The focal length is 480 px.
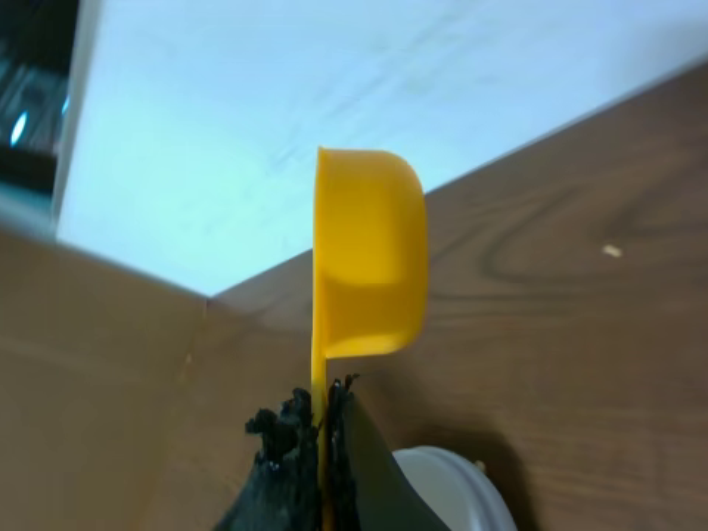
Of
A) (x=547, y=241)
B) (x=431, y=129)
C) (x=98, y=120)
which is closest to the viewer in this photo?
(x=547, y=241)

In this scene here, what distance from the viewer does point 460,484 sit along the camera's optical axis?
0.31 meters

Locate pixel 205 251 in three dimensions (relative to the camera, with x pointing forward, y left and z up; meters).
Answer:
(0.832, 0.265, 0.025)

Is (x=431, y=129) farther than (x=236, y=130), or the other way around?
(x=236, y=130)

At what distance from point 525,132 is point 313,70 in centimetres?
18.9

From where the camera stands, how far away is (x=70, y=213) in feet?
2.65

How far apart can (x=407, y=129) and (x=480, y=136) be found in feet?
0.21

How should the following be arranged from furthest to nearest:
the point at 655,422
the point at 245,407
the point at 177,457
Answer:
the point at 177,457 → the point at 245,407 → the point at 655,422

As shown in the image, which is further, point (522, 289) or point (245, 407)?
point (245, 407)

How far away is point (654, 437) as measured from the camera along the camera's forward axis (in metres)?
0.27

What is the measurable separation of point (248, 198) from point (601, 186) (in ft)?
1.35

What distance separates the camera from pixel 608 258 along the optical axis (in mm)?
332

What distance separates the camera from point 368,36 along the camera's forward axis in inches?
14.22

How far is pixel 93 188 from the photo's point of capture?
2.281 feet

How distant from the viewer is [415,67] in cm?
38.0

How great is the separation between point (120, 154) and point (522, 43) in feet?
1.58

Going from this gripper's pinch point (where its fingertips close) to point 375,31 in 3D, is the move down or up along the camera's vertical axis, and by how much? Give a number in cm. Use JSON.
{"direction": "up", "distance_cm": 20.8}

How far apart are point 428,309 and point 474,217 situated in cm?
9.5

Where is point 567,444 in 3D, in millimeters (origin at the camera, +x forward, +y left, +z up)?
(304, -129, -109)

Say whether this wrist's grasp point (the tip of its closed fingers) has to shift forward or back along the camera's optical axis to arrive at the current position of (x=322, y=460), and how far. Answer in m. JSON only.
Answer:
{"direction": "back", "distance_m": 0.020}

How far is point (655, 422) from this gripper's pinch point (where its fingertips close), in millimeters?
251

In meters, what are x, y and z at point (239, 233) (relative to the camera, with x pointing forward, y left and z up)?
(0.734, 0.179, 0.050)

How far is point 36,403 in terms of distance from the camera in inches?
33.71

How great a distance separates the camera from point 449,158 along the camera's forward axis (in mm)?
474

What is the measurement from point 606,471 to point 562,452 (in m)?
0.03

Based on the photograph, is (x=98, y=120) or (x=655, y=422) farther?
(x=98, y=120)

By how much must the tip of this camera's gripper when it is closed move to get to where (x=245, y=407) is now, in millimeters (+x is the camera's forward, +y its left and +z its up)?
(608, 153, -178)
